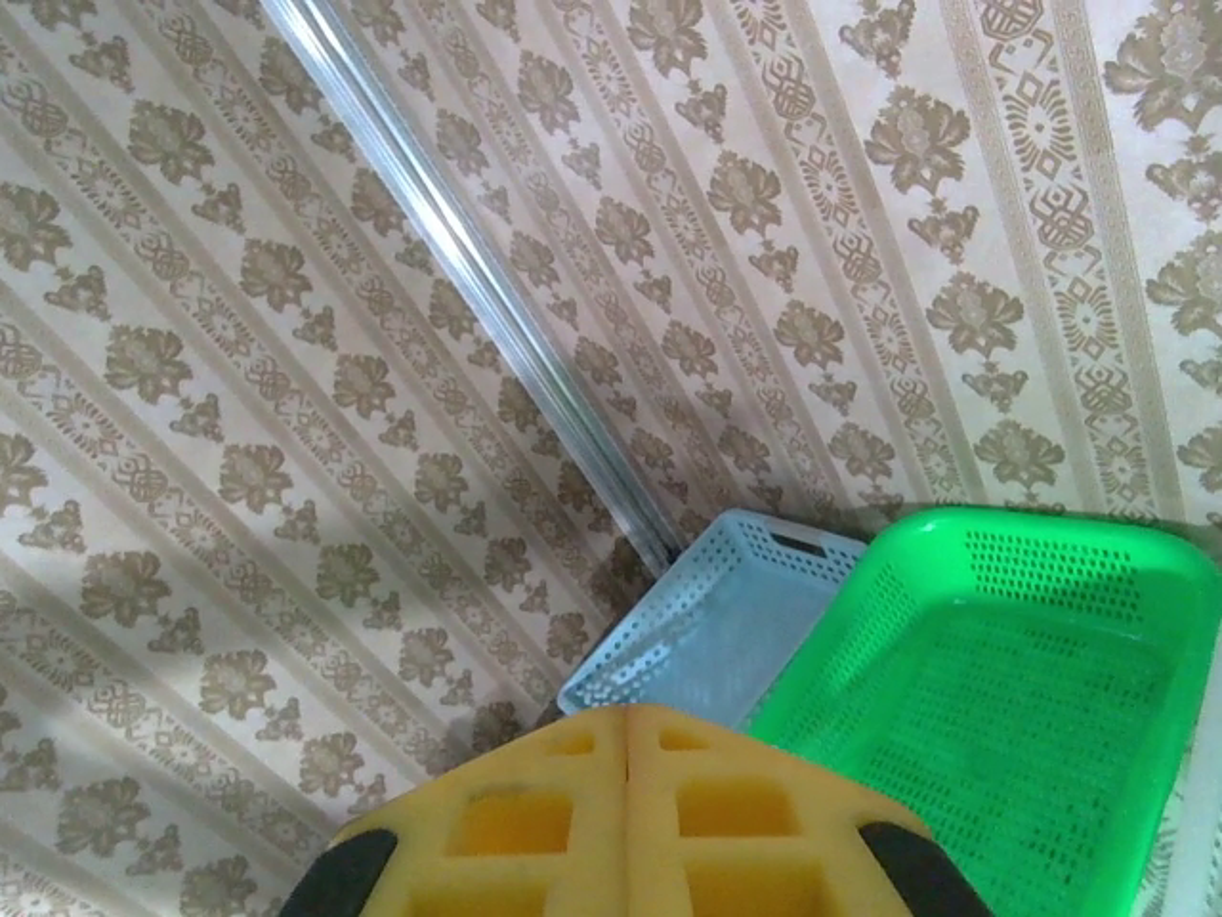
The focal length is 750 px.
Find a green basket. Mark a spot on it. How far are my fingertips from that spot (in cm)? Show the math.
Where the fingertips would meet: pixel (625, 742), depth ≈ 9.3 cm
Green basket: pixel (1003, 669), depth ≈ 63.1 cm
Ahead = object depth - fingertip depth = 63.1 - 9.3 = 53.8 cm
Right of the fingertips ≈ 32.9 cm
Down from the fingertips ≈ 14.5 cm
Total distance = √(ahead² + right² + down²) = √(53.8² + 32.9² + 14.5²) = 64.7 cm
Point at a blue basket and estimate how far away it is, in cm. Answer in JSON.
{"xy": [718, 625], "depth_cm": 84.4}
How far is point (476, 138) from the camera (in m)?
0.719
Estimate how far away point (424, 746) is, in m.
0.826
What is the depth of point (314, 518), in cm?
74.2
